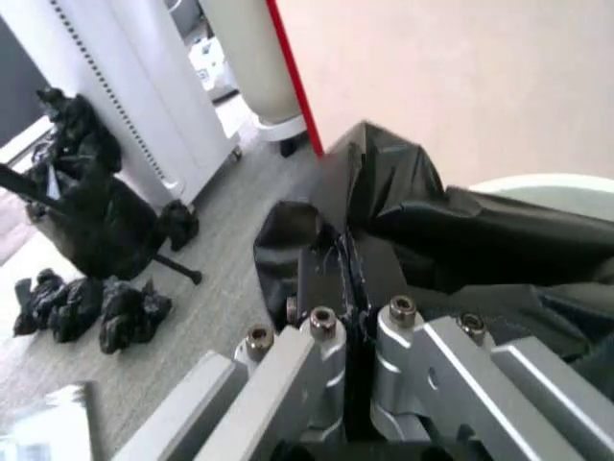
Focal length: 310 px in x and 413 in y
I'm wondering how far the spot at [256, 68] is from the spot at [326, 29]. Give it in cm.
47.0 centimetres

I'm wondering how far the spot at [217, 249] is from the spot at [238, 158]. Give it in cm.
43.5 centimetres

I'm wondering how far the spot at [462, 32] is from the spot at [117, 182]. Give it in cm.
105.9 centimetres

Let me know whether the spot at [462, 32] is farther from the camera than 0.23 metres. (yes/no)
yes

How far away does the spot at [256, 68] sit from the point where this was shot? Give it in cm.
98.2 centimetres

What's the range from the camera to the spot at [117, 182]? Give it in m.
1.055 metres

